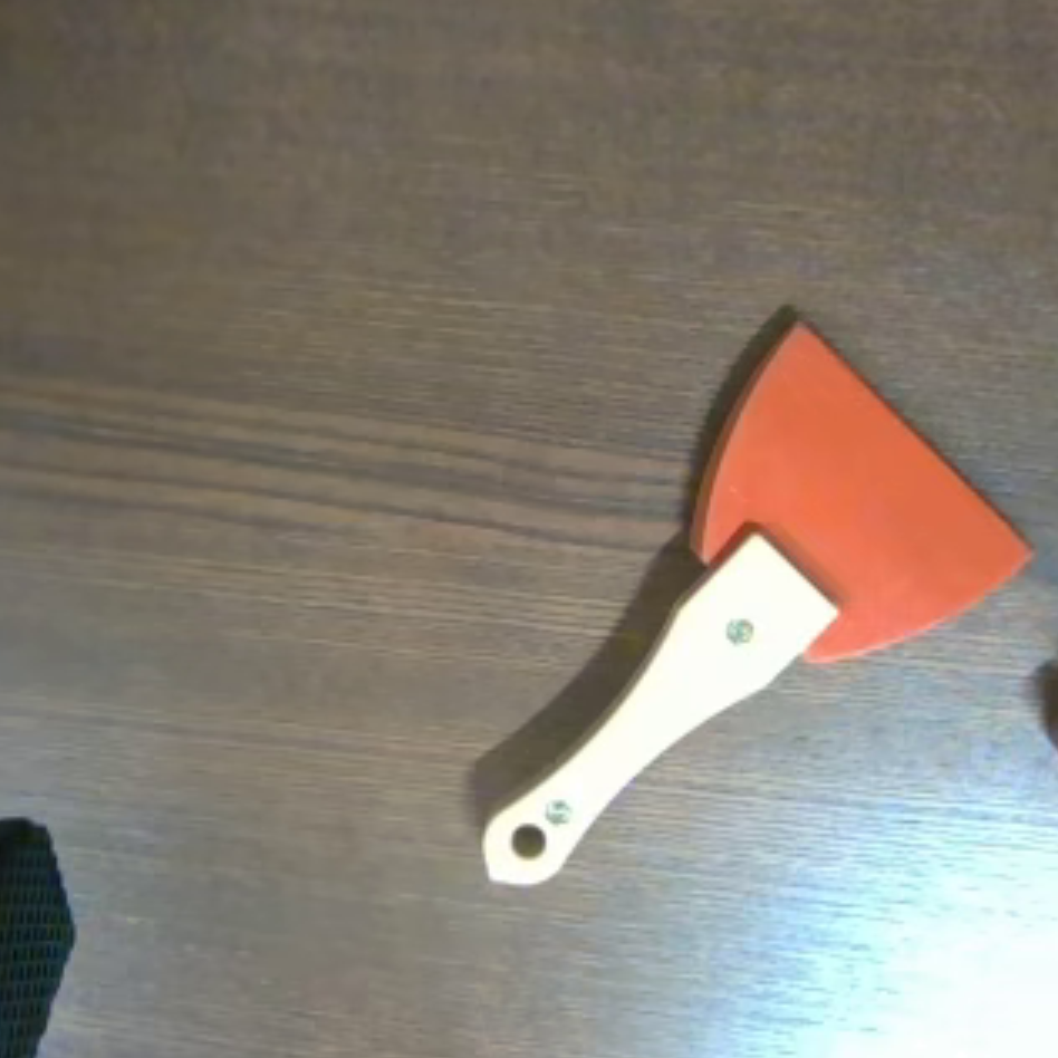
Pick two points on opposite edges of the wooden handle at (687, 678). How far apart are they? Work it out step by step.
Physical span ≈ 12.8 cm
Edge pixels: (491, 876), (796, 570)
Span in pixels = √((796 - 491)² + (876 - 570)²) = 432 px
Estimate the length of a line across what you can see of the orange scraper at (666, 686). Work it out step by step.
Physical span ≈ 17.8 cm
Edge pixels: (489, 864), (917, 436)
Span in pixels = √((917 - 489)² + (864 - 436)²) = 605 px
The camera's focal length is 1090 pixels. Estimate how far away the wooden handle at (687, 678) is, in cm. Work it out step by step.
Distance from the camera = focal length · physical span / span in pixels = 1090 · 12.8 / 432 = 32.3 cm
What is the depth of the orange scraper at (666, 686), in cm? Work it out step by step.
Distance from the camera = focal length · physical span / span in pixels = 1090 · 17.8 / 605 = 32.1 cm
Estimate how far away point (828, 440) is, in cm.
31.5
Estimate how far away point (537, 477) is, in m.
0.328
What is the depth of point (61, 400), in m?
0.332
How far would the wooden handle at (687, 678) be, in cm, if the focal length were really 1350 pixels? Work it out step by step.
Distance from the camera = focal length · physical span / span in pixels = 1350 · 12.8 / 432 = 40.0 cm
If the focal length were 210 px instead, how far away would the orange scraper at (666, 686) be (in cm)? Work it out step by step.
Distance from the camera = focal length · physical span / span in pixels = 210 · 17.8 / 605 = 6.2 cm
